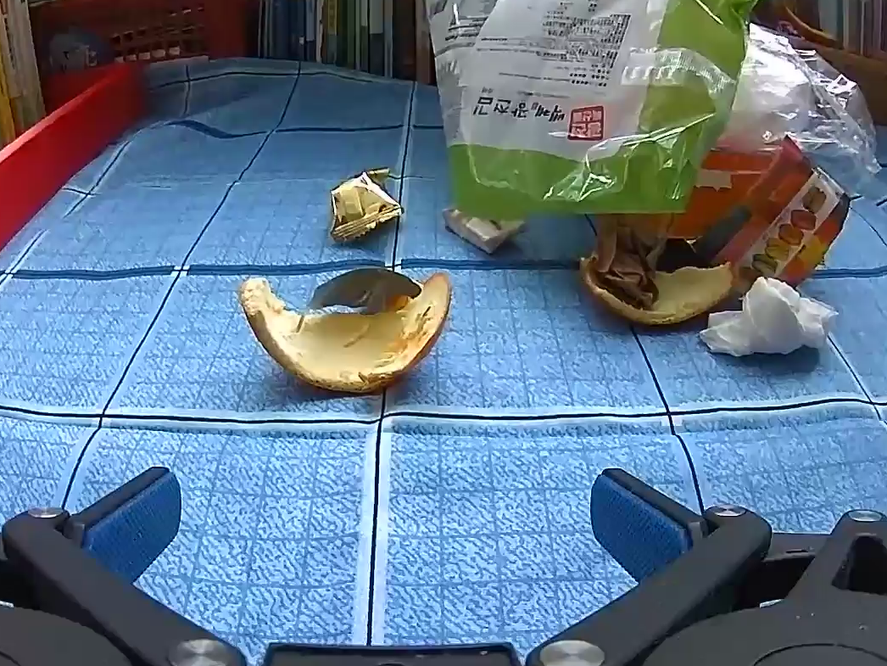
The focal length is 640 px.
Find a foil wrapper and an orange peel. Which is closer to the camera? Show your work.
Foil wrapper: pixel (362, 204), depth ≈ 32.7 cm
Orange peel: pixel (348, 327), depth ≈ 25.8 cm
Compare the depths: 25.8 < 32.7
Closer: orange peel
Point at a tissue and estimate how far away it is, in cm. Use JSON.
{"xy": [768, 318], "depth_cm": 23.8}
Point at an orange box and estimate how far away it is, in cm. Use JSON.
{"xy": [775, 217], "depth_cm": 26.1}
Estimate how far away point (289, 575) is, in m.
0.176
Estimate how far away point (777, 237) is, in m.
0.261
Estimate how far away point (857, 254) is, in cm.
32.1
